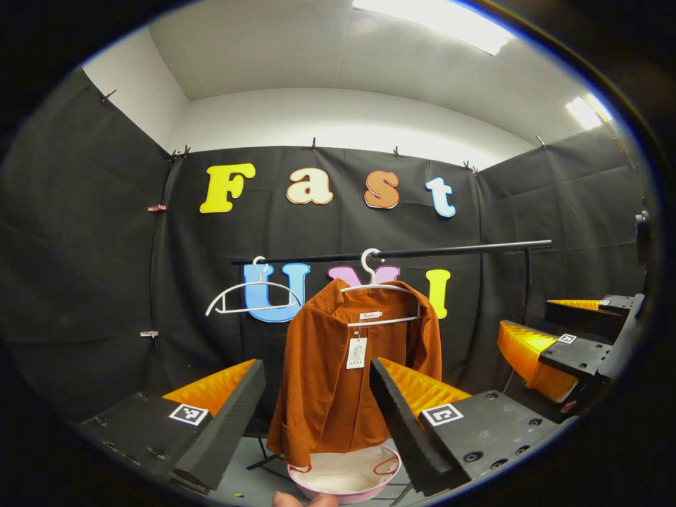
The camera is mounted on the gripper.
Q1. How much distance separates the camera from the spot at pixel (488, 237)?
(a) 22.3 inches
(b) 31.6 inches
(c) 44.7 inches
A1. (c) 44.7 inches

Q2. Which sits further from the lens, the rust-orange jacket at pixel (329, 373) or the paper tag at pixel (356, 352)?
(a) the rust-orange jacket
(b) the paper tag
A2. (b) the paper tag

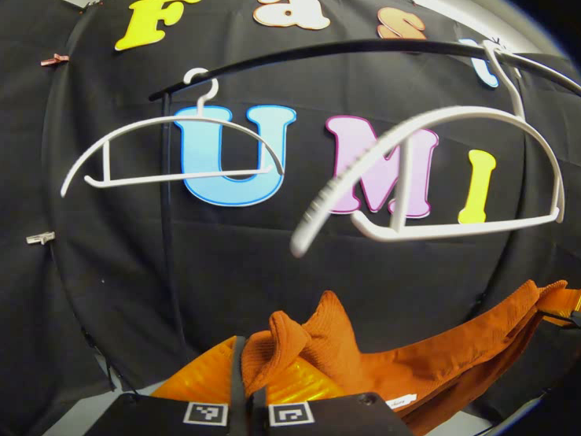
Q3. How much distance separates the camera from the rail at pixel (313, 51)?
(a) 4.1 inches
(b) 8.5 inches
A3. (b) 8.5 inches

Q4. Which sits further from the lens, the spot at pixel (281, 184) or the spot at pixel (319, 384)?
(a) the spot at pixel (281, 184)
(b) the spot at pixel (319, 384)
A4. (a) the spot at pixel (281, 184)

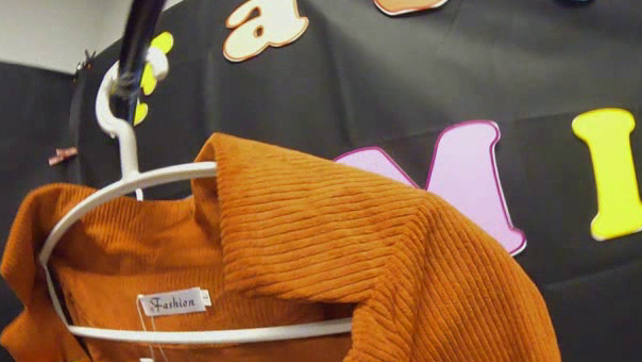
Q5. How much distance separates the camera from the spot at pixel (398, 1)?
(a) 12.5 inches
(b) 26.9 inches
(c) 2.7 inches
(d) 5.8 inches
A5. (b) 26.9 inches

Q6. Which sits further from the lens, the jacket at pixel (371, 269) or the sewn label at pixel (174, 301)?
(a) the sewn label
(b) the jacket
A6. (a) the sewn label

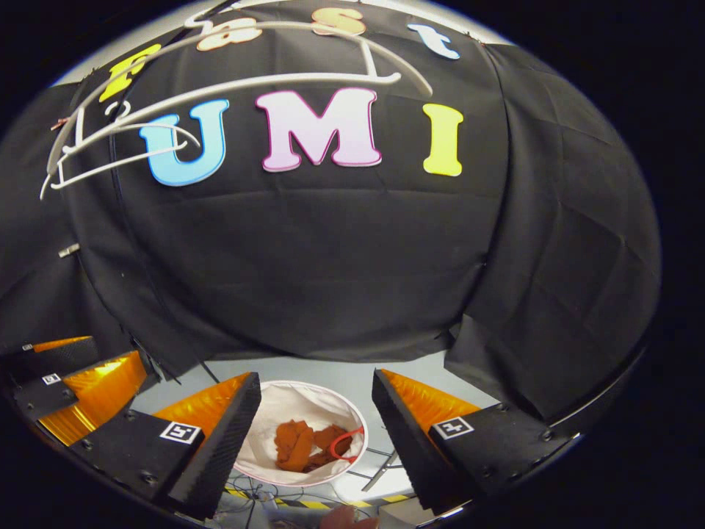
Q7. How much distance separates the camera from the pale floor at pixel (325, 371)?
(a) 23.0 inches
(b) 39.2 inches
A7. (b) 39.2 inches

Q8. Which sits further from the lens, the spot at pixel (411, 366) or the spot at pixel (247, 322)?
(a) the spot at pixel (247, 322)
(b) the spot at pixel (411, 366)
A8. (b) the spot at pixel (411, 366)

